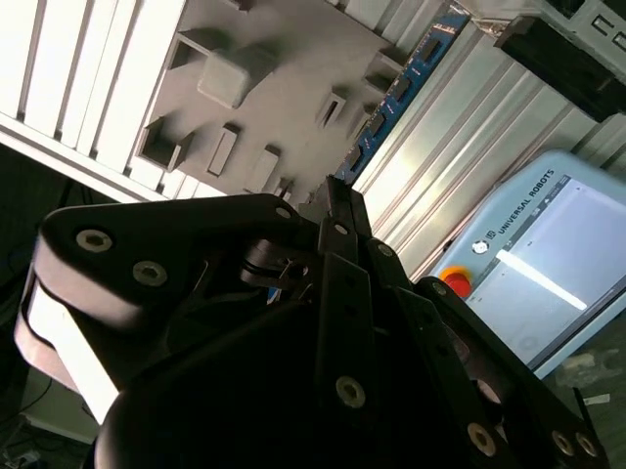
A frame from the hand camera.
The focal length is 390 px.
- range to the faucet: faucet not found
- can see the ram: yes
